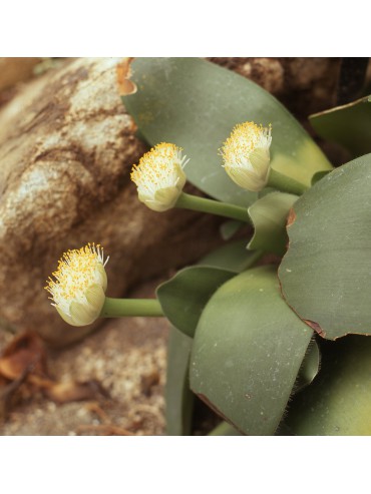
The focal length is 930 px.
Query: Is it the case that the spot at pixel (119, 191) lies farther from the camera than the flower head seen at (79, 285)?
Result: Yes.
Query: Estimate how far from the lens the green stem seen at (213, 206) is. (Unit: metres) Answer in a sentence.
Result: Seen from the camera, the green stem seen at (213, 206) lies at a depth of 0.529 m.
Query: Calculate the distance from the spot at pixel (8, 314) to the green stem seen at (213, 206). (Unit: metres) Reply in plain English.
Result: Straight-line distance, the spot at pixel (8, 314) to the green stem seen at (213, 206): 0.171 m.
Query: what is distance of the spot at pixel (133, 275) to the camera
(Unit: metres) Answer in a sentence.
Result: From the lens, the spot at pixel (133, 275) is about 0.659 m away.
Query: Quick one: depth of the spot at pixel (228, 293)? (Unit: metres) Answer in a sentence.
Result: The picture puts the spot at pixel (228, 293) at a depth of 0.511 m.
Query: What's the depth to the spot at pixel (8, 314)? (Unit: metres) Answer in a sentence.
Result: Looking through the camera, the spot at pixel (8, 314) is about 0.615 m away.
Query: how far is the spot at pixel (119, 191) from the flower head seen at (79, 285) in real life
(Unit: metres) Answer in a sentence.
Result: The vector from the flower head seen at (79, 285) to the spot at pixel (119, 191) has a length of 0.126 m.
